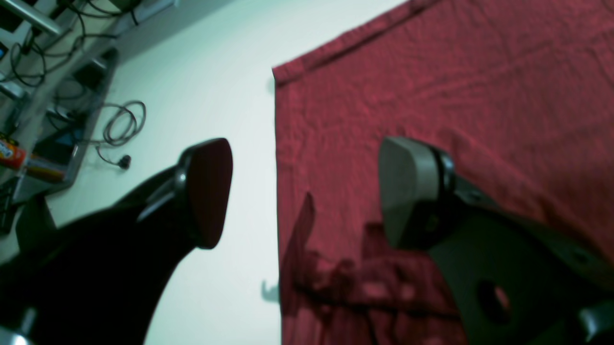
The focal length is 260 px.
**Question:** How far away does the T-shirt at x=479, y=96 sit from the point where this was shot?
**Answer:** 216 mm.

**Question:** Between the T-shirt at x=479, y=96 and the spot at x=426, y=320, how far is it?
**Answer:** 180 mm.

**Question:** Work out how far the spot at x=380, y=259 is from the camera's viewpoint.
**Answer:** 205 mm.

**Question:** I want to know how far the spot at x=488, y=109 is from the spot at x=570, y=57.
**Answer:** 66 mm.

